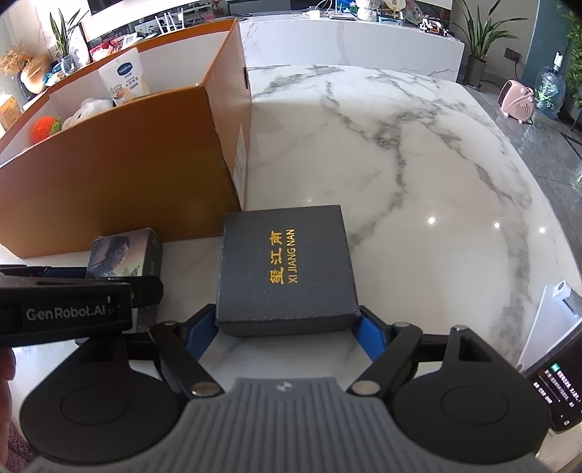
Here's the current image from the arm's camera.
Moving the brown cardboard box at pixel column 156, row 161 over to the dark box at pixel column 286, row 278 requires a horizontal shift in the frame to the right.
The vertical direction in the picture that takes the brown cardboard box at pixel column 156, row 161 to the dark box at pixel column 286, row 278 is down.
